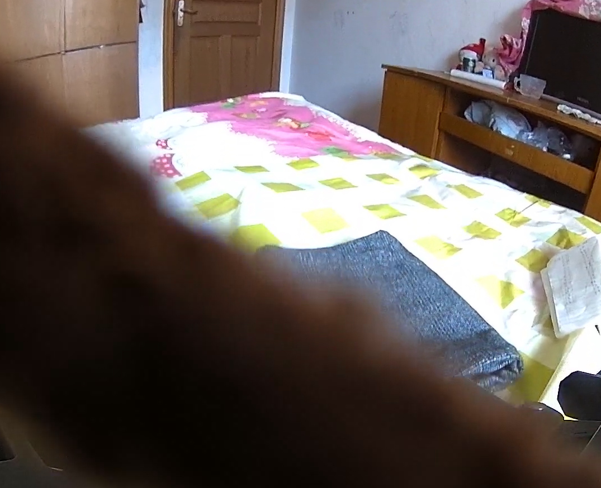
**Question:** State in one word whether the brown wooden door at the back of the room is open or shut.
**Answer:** Shut

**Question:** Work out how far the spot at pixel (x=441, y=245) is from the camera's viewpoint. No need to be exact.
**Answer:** 550 mm

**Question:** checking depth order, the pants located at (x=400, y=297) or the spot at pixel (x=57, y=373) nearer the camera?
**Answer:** the spot at pixel (x=57, y=373)

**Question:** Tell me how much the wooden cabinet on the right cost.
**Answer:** I can't tell the cabinet's price from the photo.

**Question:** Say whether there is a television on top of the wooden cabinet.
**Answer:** Yes, there is.

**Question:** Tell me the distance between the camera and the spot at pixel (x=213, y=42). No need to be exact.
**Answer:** 2665 mm

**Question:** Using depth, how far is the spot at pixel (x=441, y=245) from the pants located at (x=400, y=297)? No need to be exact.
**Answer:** 194 mm

